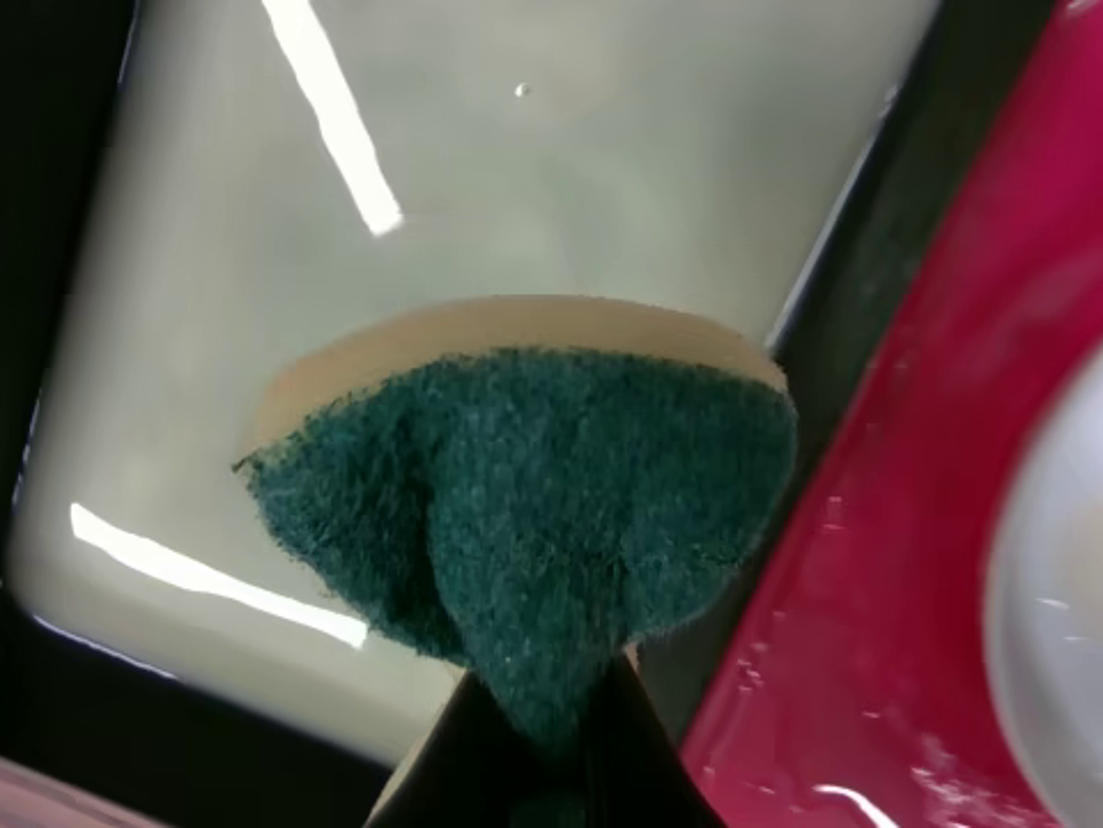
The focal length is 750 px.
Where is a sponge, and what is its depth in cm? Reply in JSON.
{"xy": [515, 468], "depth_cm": 7.4}
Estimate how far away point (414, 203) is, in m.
0.186
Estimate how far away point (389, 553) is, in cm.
7.6
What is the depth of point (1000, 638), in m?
0.201
